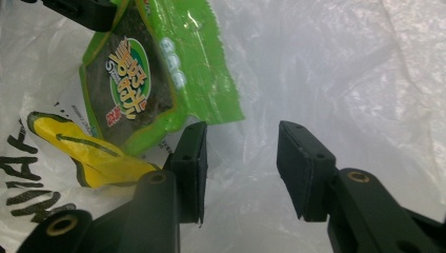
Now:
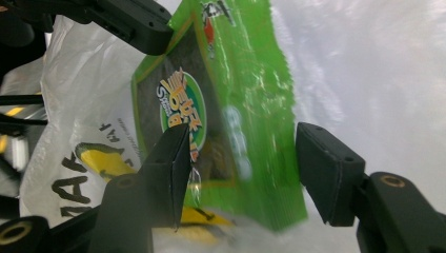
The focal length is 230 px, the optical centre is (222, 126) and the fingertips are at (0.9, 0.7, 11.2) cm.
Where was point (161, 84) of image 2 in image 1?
[109, 58]
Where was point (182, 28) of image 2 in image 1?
[124, 2]
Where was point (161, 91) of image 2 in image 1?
[110, 64]
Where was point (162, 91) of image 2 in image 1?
[111, 64]
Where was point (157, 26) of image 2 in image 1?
[101, 2]
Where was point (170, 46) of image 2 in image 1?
[115, 22]
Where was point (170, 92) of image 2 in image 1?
[118, 62]
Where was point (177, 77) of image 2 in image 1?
[122, 46]
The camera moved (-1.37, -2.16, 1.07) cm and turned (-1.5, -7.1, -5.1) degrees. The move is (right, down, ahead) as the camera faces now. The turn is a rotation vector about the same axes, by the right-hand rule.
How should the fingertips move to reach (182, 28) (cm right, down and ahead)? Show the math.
Same point in image 1: (124, 2)
Lens distortion: small
Corrected for the turn = (124, 2) rotated by (1.5, 7.1, 5.1) degrees = (166, -7)
Parallax in y = -7 - 28 = -35 px
Pixels from centre = -7 - 126 = -133 px
Depth = (focal length * move down - pixels from centre * move ahead) / parallax = (230 * (-2.16) - (-133) * 1.07) / (-35) = (-496.8 - (-142.31)) / (-35) = -354.49 / (-35) = 10.1 cm
Right of the camera = (x - centre x) * depth / focal length = (182 - 222) * 10.1 / 230 = -1.8 cm
Down from the camera = (y - centre y) * depth / focal length = (28 - 126) * 10.1 / 230 = -4.3 cm
From the fingertips = (right, down, depth) - fingertips = (-1.8, -4.3, 10.1) - (0.9, 0.7, 11.2) = (-2.7, -5.0, -1.1) cm
Between the fingers? no
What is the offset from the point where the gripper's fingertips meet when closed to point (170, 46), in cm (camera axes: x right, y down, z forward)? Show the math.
Same point in image 1: (115, 22)
Lens distortion: small
Corrected for the turn = (115, 22) rotated by (1.5, 7.1, 5.1) degrees = (156, 12)
Parallax in y = 12 - 46 = -34 px
Pixels from centre = 12 - 126 = -114 px
Depth = (focal length * move down - pixels from centre * move ahead) / parallax = (230 * (-2.16) - (-114) * 1.07) / (-34) = (-496.8 - (-121.98)) / (-34) = -374.82 / (-34) = 11.0 cm
Right of the camera = (x - centre x) * depth / focal length = (170 - 222) * 11.0 / 230 = -2.5 cm
Down from the camera = (y - centre y) * depth / focal length = (46 - 126) * 11.0 / 230 = -3.8 cm
From the fingertips = (right, down, depth) - fingertips = (-2.5, -3.8, 11.0) - (0.9, 0.7, 11.2) = (-3.4, -4.5, -0.2) cm
Between the fingers? no
